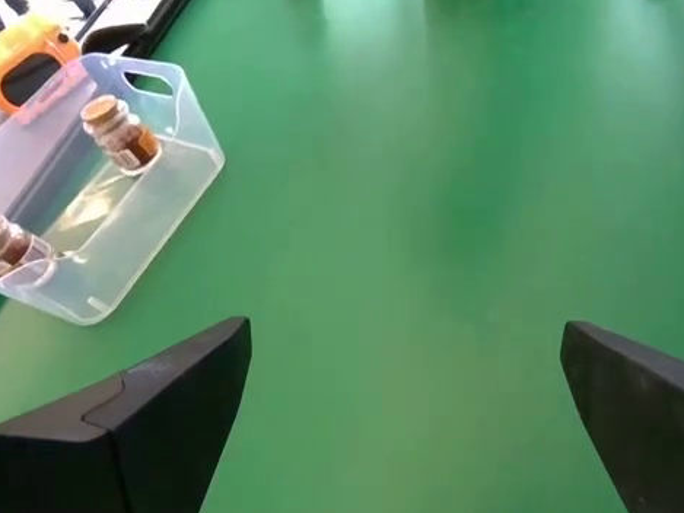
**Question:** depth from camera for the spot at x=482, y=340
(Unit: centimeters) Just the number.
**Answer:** 26.3

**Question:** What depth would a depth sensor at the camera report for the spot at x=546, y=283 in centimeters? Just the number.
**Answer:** 27.0

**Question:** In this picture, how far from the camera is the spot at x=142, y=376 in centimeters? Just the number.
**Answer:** 7.7

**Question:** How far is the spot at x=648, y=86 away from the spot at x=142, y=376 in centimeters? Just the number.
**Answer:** 37.9

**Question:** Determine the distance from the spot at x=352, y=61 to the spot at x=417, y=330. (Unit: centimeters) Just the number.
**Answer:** 27.1

